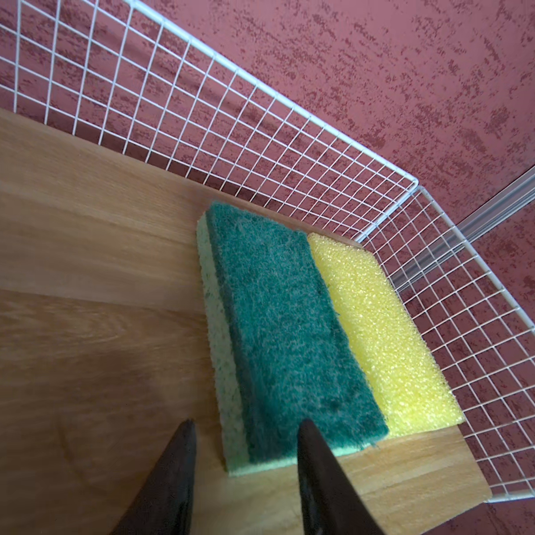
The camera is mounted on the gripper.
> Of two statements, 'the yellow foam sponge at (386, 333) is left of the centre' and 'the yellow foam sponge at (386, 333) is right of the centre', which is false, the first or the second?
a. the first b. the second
a. the first
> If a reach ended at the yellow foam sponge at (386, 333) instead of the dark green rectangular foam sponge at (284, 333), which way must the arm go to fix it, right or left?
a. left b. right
a. left
